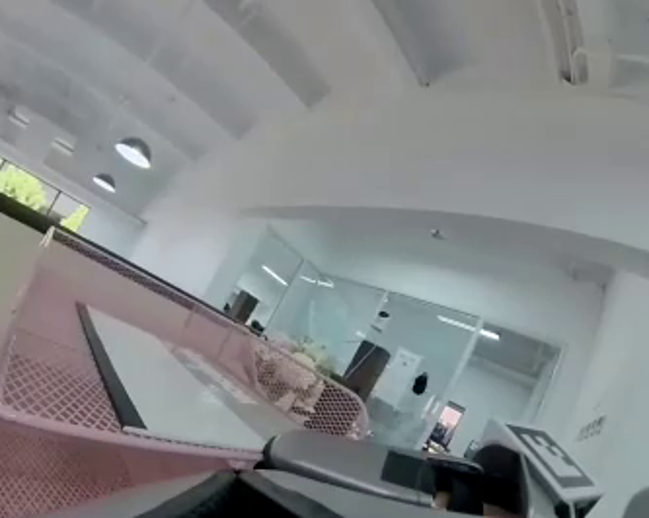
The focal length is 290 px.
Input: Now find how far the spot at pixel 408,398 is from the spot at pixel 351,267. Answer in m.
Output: 2.09 m
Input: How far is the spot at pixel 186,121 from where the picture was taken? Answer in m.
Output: 4.22 m
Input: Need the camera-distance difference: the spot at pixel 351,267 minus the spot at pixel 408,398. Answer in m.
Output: 1.43 m
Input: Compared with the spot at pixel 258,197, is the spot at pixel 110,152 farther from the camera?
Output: Yes
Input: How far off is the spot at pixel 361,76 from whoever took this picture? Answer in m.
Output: 2.97 m
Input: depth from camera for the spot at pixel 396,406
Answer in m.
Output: 3.19 m
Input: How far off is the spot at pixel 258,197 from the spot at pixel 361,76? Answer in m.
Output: 1.64 m
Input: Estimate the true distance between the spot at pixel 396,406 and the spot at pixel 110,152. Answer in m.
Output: 6.59 m
